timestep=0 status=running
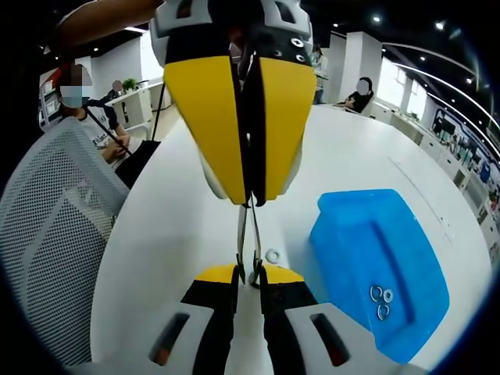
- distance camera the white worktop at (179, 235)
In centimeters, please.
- about 15.6 centimetres
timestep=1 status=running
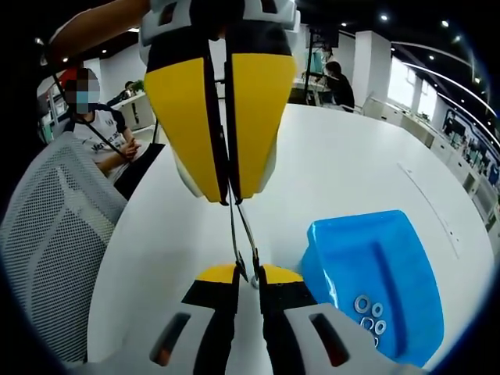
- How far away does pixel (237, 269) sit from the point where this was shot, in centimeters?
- about 9.6 centimetres
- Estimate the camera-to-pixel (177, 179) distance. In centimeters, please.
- about 24.0 centimetres
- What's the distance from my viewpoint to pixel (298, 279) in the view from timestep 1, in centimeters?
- about 8.2 centimetres
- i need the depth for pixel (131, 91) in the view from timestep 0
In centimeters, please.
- about 231.9 centimetres
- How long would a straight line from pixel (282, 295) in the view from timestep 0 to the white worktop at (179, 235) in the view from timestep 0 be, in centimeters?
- about 12.6 centimetres
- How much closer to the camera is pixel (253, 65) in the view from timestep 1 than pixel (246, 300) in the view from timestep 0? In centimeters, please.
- 7.5 centimetres
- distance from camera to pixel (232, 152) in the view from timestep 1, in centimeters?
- about 4.9 centimetres
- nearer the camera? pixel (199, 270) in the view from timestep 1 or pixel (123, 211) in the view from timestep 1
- pixel (199, 270) in the view from timestep 1
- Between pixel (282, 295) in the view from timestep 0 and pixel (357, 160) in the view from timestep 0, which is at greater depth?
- pixel (357, 160) in the view from timestep 0
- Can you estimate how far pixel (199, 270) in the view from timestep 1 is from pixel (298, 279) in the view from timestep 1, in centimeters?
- about 9.9 centimetres
